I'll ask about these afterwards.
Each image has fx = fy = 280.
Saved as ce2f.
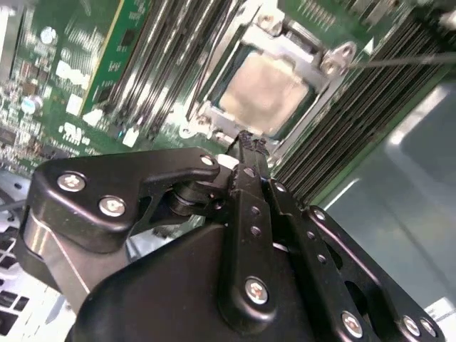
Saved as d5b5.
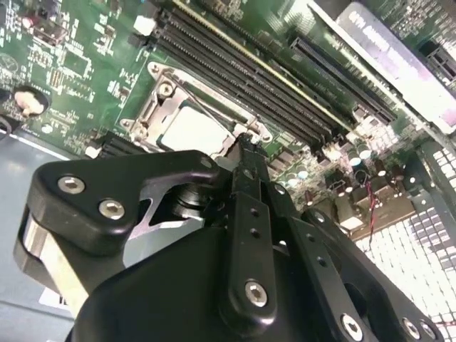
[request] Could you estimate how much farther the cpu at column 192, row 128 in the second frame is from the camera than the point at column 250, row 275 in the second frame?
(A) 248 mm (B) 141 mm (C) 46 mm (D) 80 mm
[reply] B
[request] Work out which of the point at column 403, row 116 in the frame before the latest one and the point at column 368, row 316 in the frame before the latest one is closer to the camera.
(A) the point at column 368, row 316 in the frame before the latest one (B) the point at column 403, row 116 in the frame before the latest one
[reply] A
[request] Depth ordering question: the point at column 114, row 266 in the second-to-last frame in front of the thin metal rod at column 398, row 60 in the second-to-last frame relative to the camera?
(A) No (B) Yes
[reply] B
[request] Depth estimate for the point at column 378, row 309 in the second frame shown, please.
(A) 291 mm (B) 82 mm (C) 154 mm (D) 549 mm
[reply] B
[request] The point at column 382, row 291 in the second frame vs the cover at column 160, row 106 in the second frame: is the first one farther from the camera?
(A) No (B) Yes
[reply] A
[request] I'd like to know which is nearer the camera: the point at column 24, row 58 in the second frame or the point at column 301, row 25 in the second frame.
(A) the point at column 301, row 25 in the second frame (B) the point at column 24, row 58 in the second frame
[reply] A
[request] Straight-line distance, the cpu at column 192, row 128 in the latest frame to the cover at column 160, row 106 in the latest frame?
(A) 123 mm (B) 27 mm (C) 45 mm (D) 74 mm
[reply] B
